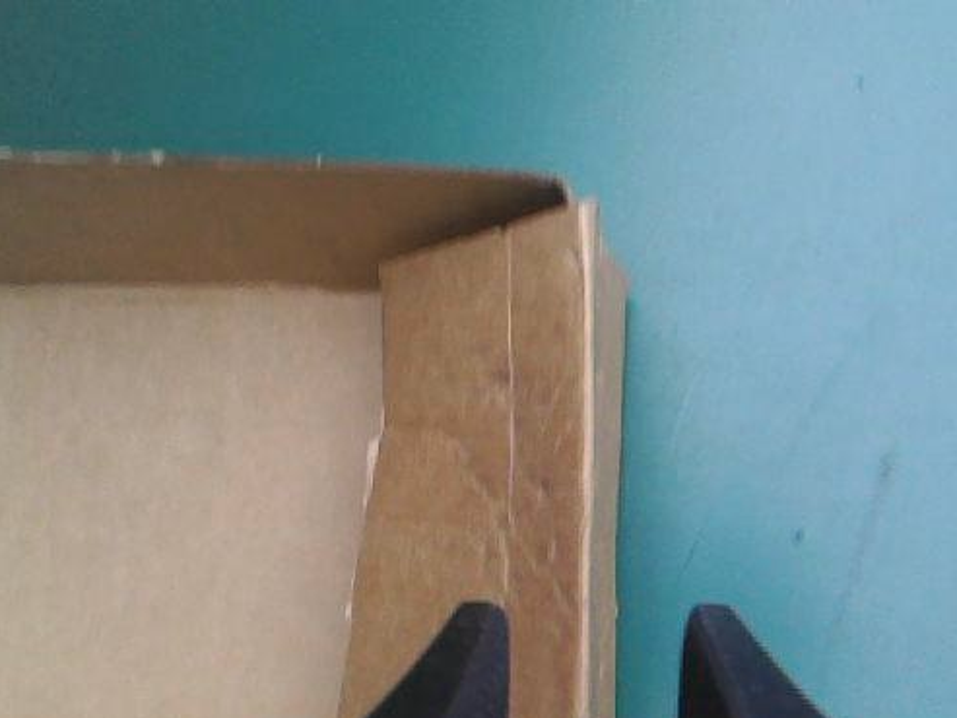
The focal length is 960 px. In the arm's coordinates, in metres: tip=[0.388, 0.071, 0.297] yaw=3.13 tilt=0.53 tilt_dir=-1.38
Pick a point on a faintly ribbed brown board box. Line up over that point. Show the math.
Faintly ribbed brown board box: pixel (294, 408)
Going straight down, the gripper lands at: (656, 612)
Error right in the image ~ -0.134 m
Error up in the image ~ 0.071 m
Image right, in the arm's axes = (cos(yaw), sin(yaw)) = (cos(3.13), sin(3.13)) = (-1.000, 0.012)
Image up, in the arm's axes = (-sin(yaw), cos(yaw)) = (-0.012, -1.000)
Move = error right * image right + error up * image up = -0.134 * (-1.000, 0.012) + 0.071 * (-0.012, -1.000) = (0.133, -0.073) m
Goal = tip + move = (0.388, 0.071) + (0.133, -0.073) = (0.521, -0.002) m
Length of the move = sqrt(0.133**2 + (-0.073)**2) = 0.152 m
Already lined up (within 0.02 m)? 0.152 >= 0.02, so no
